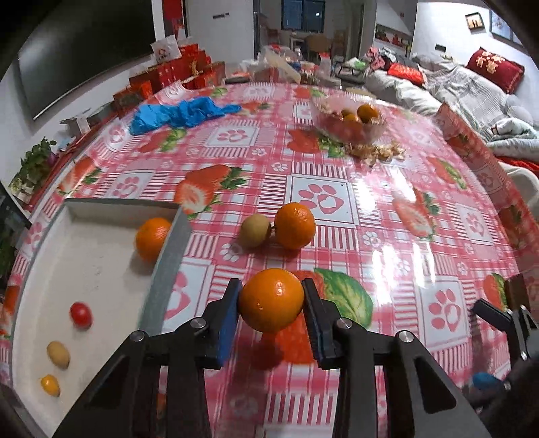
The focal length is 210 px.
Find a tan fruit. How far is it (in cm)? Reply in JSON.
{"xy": [255, 230], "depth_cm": 16.5}
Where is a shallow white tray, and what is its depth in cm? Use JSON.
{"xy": [103, 260], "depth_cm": 16.0}
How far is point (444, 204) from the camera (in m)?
0.216
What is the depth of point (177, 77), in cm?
152.1
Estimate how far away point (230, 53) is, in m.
2.963
